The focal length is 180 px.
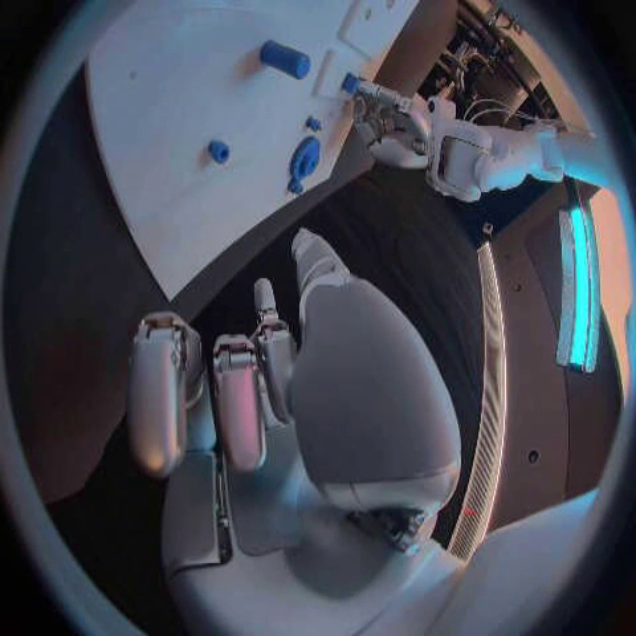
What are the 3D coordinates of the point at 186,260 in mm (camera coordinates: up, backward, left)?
(53, -169, 147)

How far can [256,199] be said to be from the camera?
8.47 inches

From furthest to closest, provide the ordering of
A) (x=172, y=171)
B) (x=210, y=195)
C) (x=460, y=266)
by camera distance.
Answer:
(x=460, y=266)
(x=210, y=195)
(x=172, y=171)

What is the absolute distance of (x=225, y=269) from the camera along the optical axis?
0.911ft

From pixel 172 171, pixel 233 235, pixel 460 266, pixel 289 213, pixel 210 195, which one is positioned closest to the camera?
pixel 172 171

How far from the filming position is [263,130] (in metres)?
0.142

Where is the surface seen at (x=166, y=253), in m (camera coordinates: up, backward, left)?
(0.051, -0.137, 0.148)

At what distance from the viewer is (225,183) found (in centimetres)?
15.3

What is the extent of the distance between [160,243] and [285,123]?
16.9cm

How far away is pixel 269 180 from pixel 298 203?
0.157m

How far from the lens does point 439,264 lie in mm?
1272

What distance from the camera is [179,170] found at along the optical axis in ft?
0.326

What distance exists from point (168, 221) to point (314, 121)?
200 mm

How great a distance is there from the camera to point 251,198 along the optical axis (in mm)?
205

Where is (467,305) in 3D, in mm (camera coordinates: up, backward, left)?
(96, -1376, -1511)

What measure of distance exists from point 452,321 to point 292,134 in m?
1.566

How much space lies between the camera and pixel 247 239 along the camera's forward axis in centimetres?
28.0

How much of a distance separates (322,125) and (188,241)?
0.229 m

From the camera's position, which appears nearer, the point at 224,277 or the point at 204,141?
the point at 204,141

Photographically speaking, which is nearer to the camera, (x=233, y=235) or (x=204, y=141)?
(x=204, y=141)

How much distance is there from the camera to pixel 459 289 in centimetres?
135.0

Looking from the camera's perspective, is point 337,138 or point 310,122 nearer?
point 310,122

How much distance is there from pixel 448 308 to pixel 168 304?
1644 millimetres
